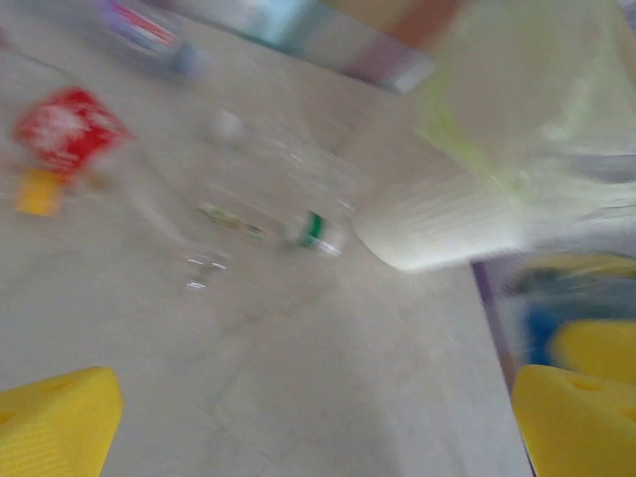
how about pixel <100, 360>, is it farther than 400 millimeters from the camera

No.

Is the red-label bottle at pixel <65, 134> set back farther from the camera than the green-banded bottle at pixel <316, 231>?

No.

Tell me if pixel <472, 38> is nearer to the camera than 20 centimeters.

No.

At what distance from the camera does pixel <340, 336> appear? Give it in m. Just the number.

0.429

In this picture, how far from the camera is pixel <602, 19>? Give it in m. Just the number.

0.257

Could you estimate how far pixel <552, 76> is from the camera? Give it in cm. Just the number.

27.2

